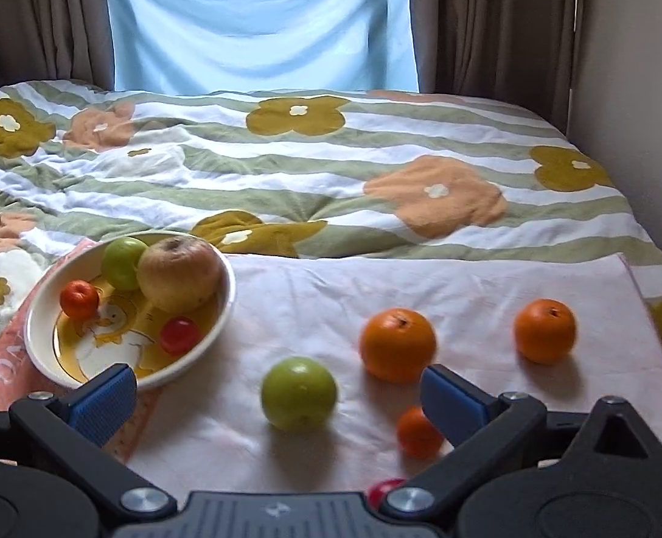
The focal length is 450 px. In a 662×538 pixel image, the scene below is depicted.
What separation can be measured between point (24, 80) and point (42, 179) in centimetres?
72.5

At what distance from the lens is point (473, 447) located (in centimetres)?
7.4

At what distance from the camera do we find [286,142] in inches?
41.10

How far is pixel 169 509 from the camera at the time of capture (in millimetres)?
55

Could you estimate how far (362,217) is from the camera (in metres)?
0.814

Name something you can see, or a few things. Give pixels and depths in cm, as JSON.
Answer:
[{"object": "pale cloth", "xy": [392, 282], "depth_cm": 43.4}, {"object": "green apple", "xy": [298, 393], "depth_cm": 29.2}, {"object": "flowered duvet", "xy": [270, 161], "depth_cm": 98.2}]

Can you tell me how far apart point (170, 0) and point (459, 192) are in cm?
123.3

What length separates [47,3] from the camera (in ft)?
3.746

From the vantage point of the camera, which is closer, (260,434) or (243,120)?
(260,434)

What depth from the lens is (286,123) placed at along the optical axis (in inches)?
43.32

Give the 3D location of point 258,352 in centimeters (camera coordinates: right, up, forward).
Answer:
(-5.9, -6.9, 36.7)

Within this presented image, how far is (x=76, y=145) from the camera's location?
1.093m

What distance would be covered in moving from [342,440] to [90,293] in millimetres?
259

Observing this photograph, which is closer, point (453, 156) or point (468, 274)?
point (468, 274)

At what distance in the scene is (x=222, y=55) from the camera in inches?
58.24

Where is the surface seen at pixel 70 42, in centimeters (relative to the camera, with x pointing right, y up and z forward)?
(-91.7, 82.8, 129.2)

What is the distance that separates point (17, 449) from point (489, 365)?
1.149 feet

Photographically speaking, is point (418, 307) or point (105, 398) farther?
point (418, 307)
